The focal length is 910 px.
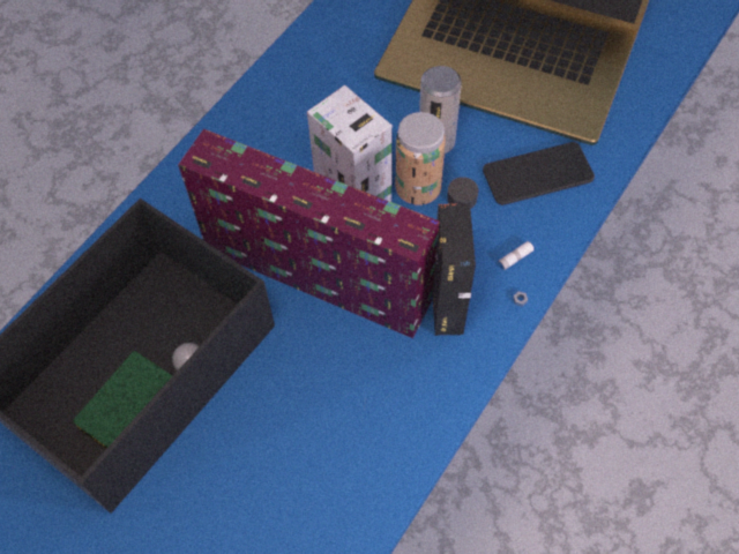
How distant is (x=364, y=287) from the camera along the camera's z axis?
1105 mm

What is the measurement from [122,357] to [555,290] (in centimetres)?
56.3

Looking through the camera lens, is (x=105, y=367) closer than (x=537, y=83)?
Yes

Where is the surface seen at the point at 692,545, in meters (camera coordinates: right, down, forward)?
(0.633, 0.527, 1.795)

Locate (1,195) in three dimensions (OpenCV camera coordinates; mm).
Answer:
(-895, -198, 2224)

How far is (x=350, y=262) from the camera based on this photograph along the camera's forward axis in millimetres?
1065

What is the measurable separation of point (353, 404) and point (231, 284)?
213 mm

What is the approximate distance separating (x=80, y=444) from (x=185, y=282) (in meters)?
0.246

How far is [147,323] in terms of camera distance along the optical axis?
3.859 ft

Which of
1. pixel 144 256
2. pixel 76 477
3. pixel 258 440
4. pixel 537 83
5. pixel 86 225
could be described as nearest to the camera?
pixel 76 477

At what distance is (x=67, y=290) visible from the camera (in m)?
1.096

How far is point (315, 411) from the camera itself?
1118 mm

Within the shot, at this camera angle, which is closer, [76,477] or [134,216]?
[76,477]

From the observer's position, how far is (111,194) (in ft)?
7.285

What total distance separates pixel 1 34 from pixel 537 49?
66.87 inches

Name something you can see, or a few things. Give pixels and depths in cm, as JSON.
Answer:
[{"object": "laptop", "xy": [522, 57], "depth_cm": 137.2}, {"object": "cylinder", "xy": [462, 192], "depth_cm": 124.5}, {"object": "battery", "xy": [515, 255], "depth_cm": 120.4}, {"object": "phone", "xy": [538, 173], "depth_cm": 127.4}]

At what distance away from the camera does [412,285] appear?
41.04 inches

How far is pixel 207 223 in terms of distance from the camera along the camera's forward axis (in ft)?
3.793
